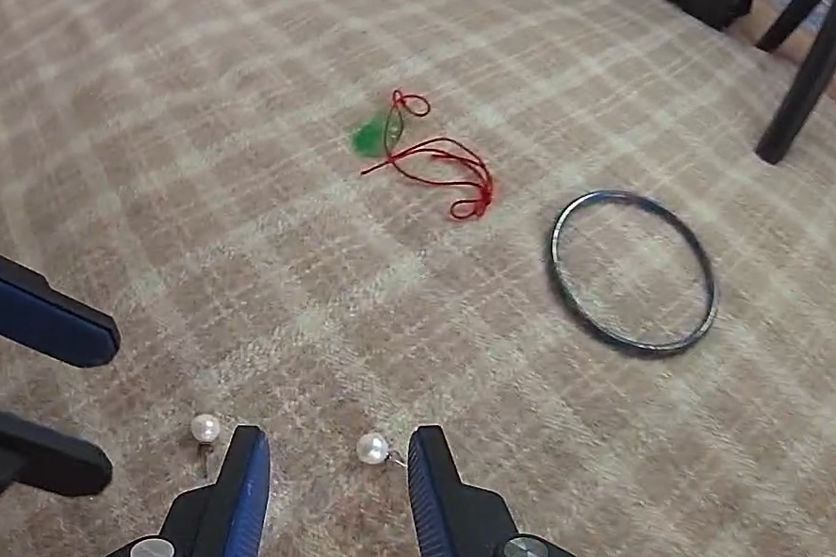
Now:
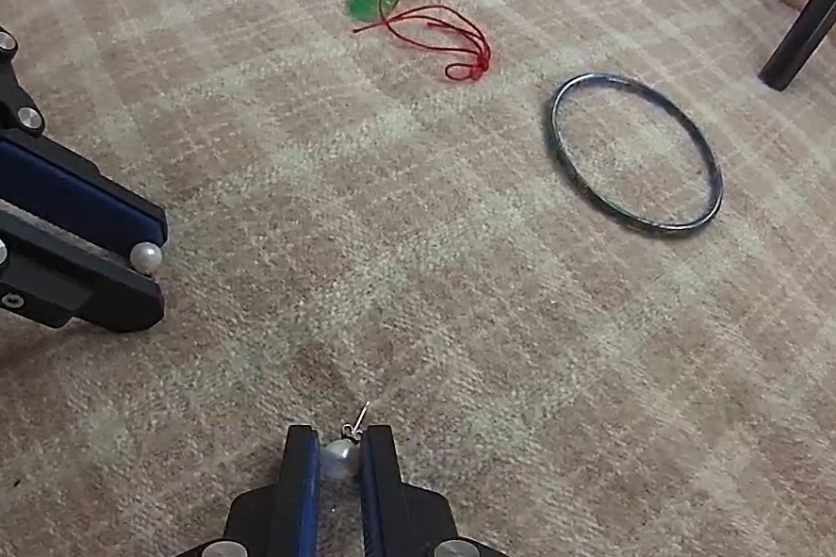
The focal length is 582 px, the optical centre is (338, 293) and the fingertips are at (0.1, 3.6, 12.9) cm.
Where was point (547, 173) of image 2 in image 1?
[549, 308]
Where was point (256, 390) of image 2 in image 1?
[300, 540]
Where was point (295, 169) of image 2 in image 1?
[318, 331]
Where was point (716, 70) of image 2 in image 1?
[712, 157]
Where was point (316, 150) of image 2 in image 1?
[336, 309]
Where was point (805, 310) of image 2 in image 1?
[798, 404]
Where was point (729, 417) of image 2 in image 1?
[721, 520]
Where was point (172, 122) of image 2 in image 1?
[201, 285]
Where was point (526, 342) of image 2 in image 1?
[531, 480]
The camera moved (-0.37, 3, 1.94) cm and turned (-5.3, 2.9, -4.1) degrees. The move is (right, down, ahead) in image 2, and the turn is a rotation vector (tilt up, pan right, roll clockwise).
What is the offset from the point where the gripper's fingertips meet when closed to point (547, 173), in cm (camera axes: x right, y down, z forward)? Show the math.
Match in image 1: (549, 308)
Lens distortion: too large to triangulate
Depth ≈ 16.9 cm
Right of the camera ≈ 6.5 cm
Down from the camera ≈ -3.7 cm
Offset = (right, down, depth) − fingertips = (6.5, -3.7, 16.9) − (0.1, 3.6, 12.9) = (6.4, -7.3, 4.0) cm
Would closing now pinch that exact spot? no
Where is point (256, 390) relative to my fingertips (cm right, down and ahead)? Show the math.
Match in image 1: (300, 540)
Lens distortion: too large to triangulate
Depth ≈ 13.2 cm
Right of the camera = (x − centre x) × depth / focal length = (256 − 338) × 13.2 / 582 = -1.9 cm
Down from the camera = (y − centre y) × depth / focal length = (390 − 293) × 13.2 / 582 = 2.2 cm
Offset = (right, down, depth) − fingertips = (-1.9, 2.2, 13.2) − (0.1, 3.6, 12.9) = (-2.0, -1.4, 0.3) cm
Would closing now pinch that exact spot? maybe
